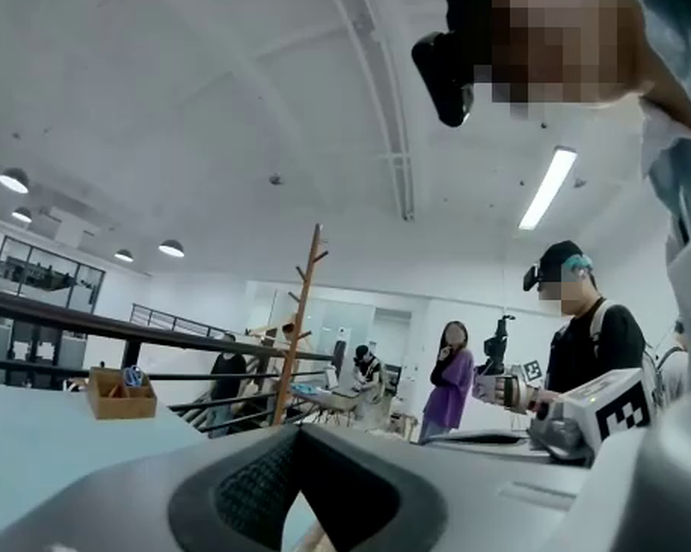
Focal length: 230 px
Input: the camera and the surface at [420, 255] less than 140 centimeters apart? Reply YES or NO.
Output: NO.
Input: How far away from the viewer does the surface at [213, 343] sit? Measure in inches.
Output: ~43.7 inches.
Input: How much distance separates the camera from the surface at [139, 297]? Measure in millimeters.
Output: ~4828 millimeters.
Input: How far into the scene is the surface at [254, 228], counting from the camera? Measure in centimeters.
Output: ~442.9 centimeters.
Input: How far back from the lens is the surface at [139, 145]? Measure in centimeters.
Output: ~244.2 centimeters.
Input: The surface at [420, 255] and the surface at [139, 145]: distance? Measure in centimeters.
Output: ~464.8 centimeters.
